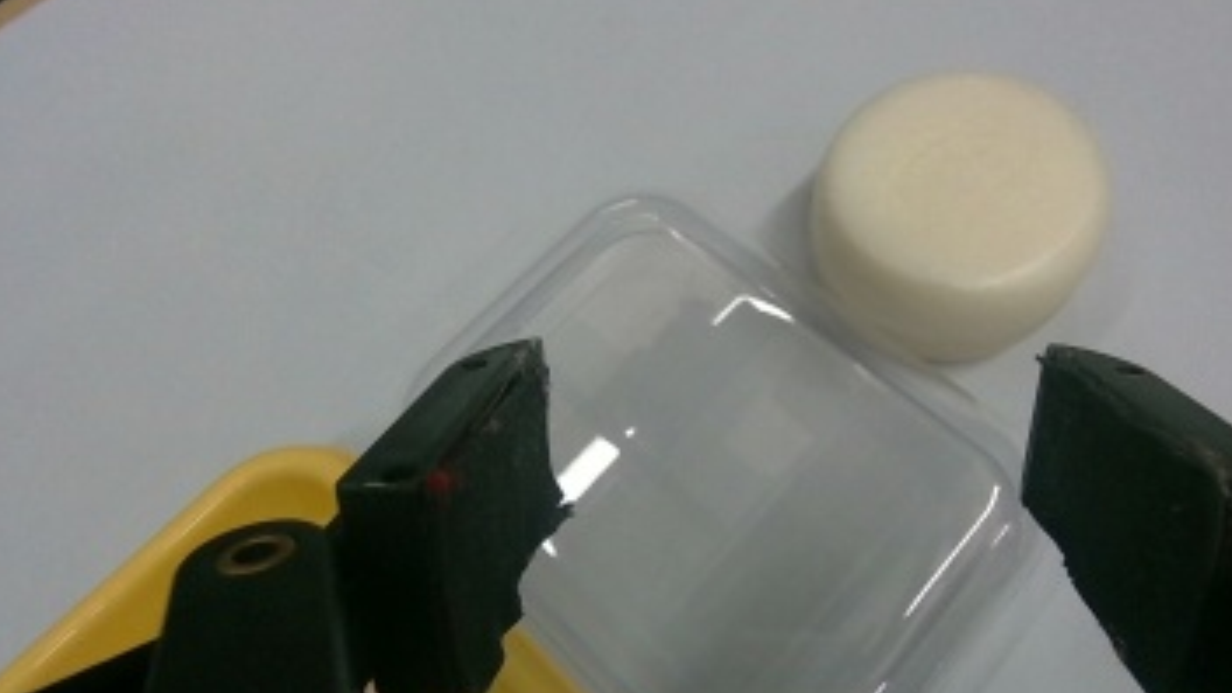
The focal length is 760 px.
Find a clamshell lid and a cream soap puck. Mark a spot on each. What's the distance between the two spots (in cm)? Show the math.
Clamshell lid: pixel (750, 530), depth: about 17.7 cm
Cream soap puck: pixel (960, 215), depth: about 16.4 cm
Difference across the image: about 8.4 cm
Depth difference = 17.7 - 16.4 = 1.3 cm
Total distance = sqrt(difference across the image^2 + depth difference^2) = sqrt(8.4^2 + 1.3^2) = 8.5 cm
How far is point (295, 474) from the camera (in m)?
0.156
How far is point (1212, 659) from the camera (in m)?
0.071
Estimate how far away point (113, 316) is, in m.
0.221
